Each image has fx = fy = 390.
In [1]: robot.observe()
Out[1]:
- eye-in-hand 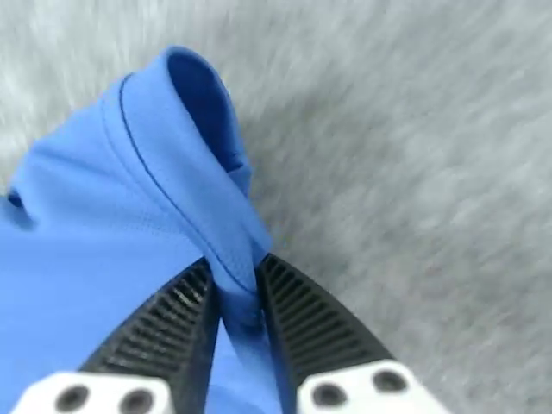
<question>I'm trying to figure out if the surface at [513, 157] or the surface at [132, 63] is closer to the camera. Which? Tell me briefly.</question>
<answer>The surface at [513, 157], I think.</answer>
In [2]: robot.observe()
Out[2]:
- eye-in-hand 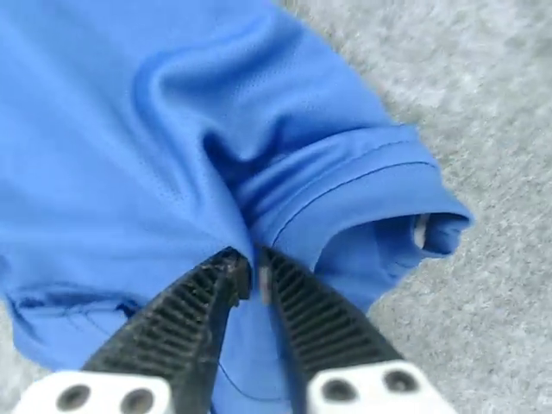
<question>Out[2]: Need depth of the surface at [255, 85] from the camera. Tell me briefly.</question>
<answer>About 0.130m.</answer>
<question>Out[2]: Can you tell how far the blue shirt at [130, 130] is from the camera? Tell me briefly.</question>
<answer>The camera is 0.136m from the blue shirt at [130, 130].</answer>
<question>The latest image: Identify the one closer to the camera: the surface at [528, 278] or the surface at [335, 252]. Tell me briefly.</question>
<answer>The surface at [335, 252], by the look of it.</answer>
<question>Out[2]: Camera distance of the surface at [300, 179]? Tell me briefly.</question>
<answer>0.134m, roughly.</answer>
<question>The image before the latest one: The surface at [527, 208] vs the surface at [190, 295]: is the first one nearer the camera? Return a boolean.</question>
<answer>false</answer>
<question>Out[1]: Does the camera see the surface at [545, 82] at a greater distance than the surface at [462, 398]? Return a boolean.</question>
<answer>false</answer>
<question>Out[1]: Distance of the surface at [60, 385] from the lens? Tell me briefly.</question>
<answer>About 0.075m.</answer>
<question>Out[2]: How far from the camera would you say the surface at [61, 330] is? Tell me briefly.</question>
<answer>That's 0.163m.</answer>
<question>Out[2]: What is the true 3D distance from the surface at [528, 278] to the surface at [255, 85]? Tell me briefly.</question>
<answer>About 0.146m.</answer>
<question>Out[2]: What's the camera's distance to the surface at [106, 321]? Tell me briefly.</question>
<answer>Maybe 0.159m.</answer>
